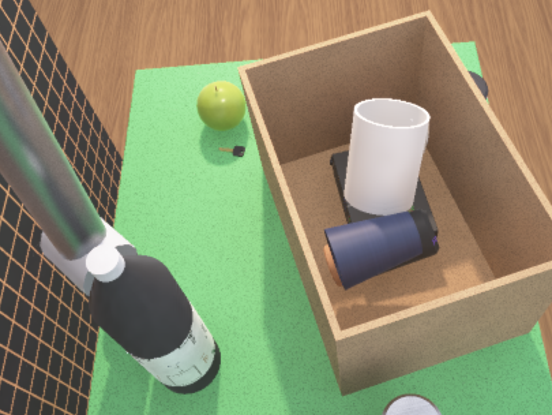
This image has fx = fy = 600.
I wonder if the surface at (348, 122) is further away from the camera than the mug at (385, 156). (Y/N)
Y
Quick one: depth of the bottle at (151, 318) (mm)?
Around 587 millimetres.
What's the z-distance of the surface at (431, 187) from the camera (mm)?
Depth: 898 millimetres.
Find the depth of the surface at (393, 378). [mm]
I'd say 759 millimetres.
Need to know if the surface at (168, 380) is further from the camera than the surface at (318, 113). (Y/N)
N
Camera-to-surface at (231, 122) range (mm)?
Close to 966 millimetres.
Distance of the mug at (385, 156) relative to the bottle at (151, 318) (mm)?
It's about 306 millimetres.
